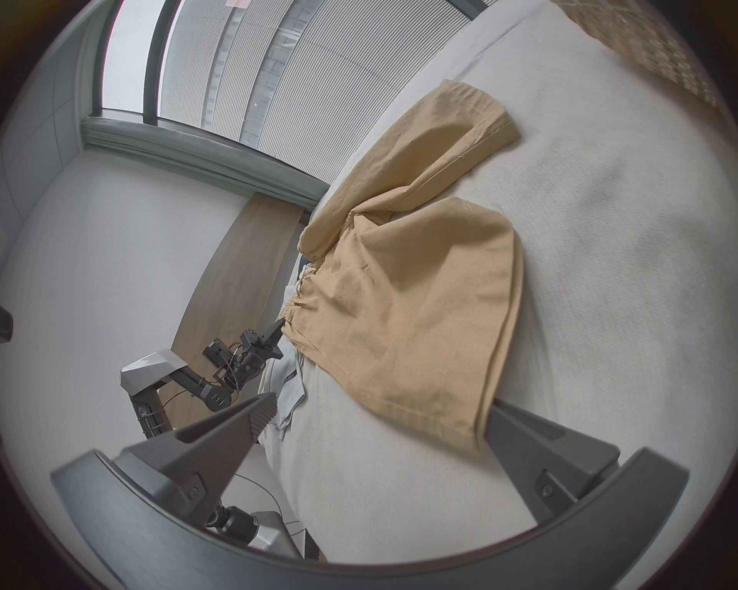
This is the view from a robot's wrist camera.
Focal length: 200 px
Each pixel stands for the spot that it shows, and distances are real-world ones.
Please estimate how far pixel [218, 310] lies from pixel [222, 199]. 85.9 cm
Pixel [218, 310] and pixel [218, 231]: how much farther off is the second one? 18.9 cm
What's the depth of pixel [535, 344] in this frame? 8.4 cm
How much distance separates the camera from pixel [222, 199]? 114.4 cm
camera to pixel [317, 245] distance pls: 41.3 cm
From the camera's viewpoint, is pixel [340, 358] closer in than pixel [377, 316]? no
